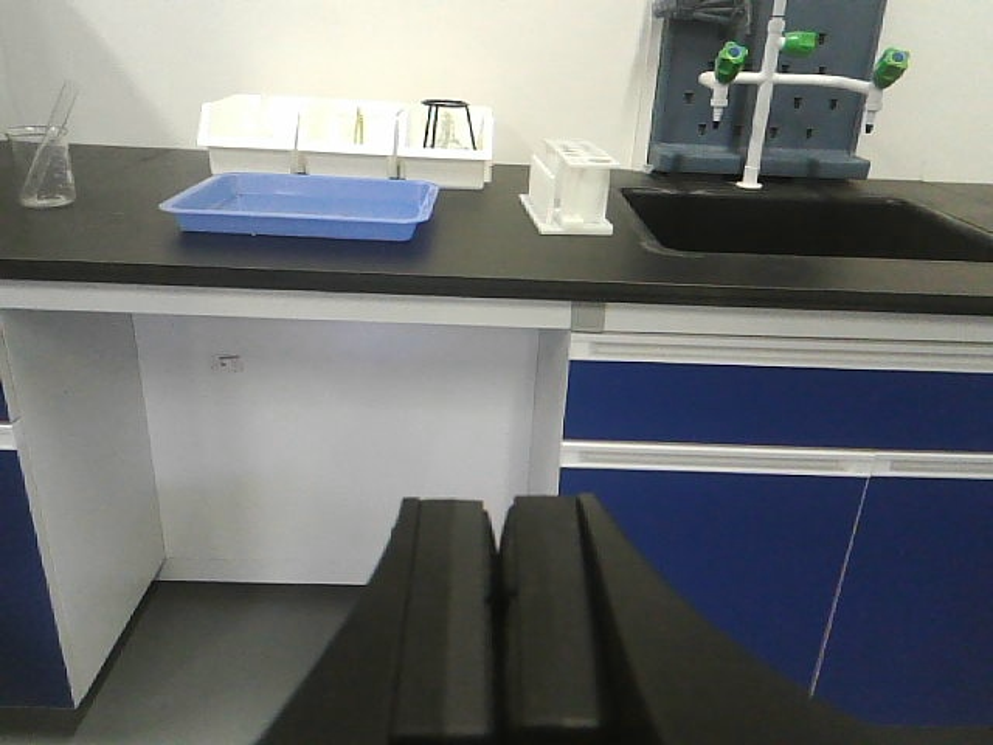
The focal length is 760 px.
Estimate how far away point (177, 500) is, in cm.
138.4
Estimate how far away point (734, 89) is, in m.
1.447
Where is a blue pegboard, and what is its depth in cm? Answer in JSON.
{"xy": [815, 123], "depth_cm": 147.7}
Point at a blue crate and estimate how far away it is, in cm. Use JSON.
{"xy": [253, 216], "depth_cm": 92.2}
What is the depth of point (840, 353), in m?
0.900
